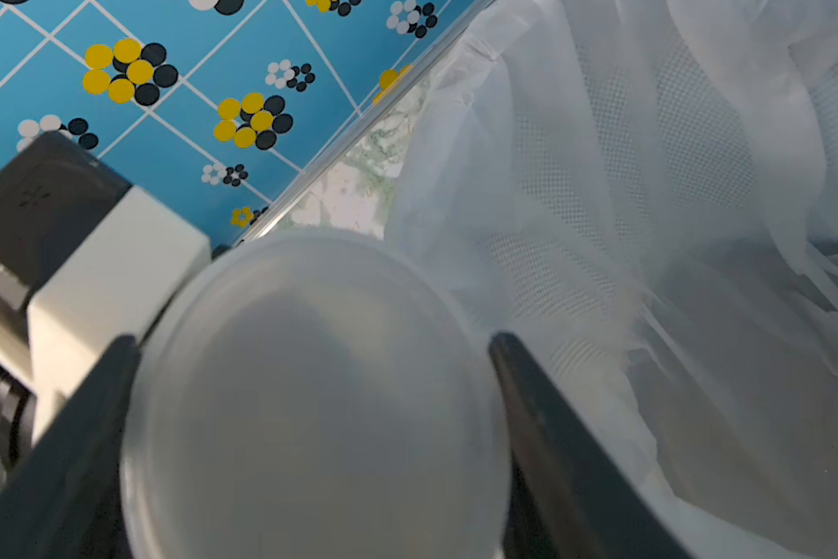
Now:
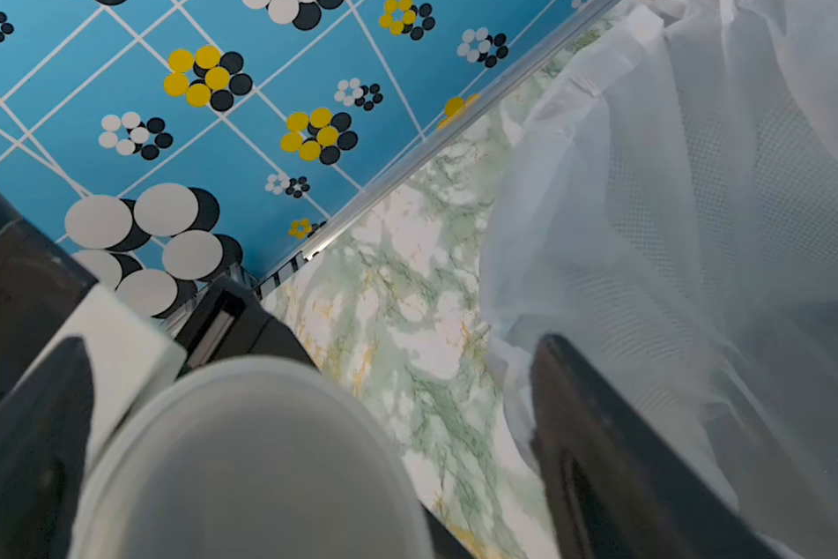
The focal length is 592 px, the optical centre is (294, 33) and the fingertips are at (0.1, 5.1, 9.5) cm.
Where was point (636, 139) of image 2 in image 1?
[540, 99]
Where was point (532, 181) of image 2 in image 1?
[433, 152]
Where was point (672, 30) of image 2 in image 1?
out of view
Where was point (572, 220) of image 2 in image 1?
[477, 188]
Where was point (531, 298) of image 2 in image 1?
[439, 272]
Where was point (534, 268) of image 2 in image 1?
[440, 241]
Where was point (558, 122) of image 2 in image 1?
[457, 90]
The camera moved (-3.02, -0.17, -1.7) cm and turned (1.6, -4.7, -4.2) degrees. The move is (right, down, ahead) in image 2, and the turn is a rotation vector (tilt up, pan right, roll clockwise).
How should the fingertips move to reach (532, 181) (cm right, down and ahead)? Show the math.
In image 1: (433, 152)
Lens distortion: small
Corrected for the turn = (433, 152) rotated by (-1.6, 4.7, 4.2) degrees = (476, 184)
Parallax in x = 476 − 532 = -56 px
Pixels from centre = 476 − 294 = 182 px
Depth = (focal length × move right − pixels from centre × move ahead) / parallax = (592 × (-3.02) − 182 × (-1.7)) / (-56) = (-1787.84 − (-309.4)) / (-56) = -1478.44 / (-56) = 26.4 cm
Right of the camera ≈ 10.6 cm
Down from the camera ≈ 6.2 cm
From the fingertips = (right, down, depth) − fingertips = (10.6, 6.2, 26.4) − (0.1, 5.1, 9.5) = (10.5, 1.1, 16.9) cm
Between the fingers? no
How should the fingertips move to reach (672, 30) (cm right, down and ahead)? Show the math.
In image 1: out of view, so can't triangulate
Depth ≈ 27.9 cm
Right of the camera = (x − centre x) × depth / focal length = (672 − 294) × 27.9 / 592 = 17.8 cm
Down from the camera = (y − centre y) × depth / focal length = (30 − 33) × 27.9 / 592 = -0.1 cm
From the fingertips = (right, down, depth) − fingertips = (17.8, -0.1, 27.9) − (0.1, 5.1, 9.5) = (17.7, -5.2, 18.4) cm
Between the fingers? no
